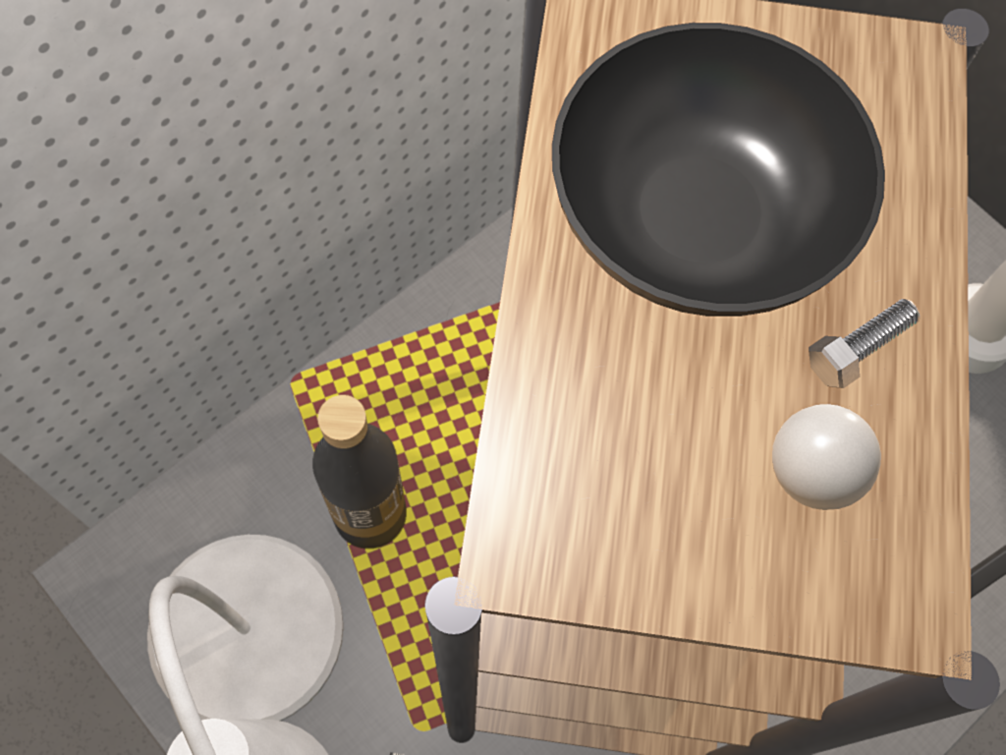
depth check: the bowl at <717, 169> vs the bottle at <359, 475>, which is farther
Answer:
It would be the bottle.
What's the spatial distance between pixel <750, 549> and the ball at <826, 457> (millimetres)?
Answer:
approx 50 millimetres
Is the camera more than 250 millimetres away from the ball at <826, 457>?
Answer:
yep
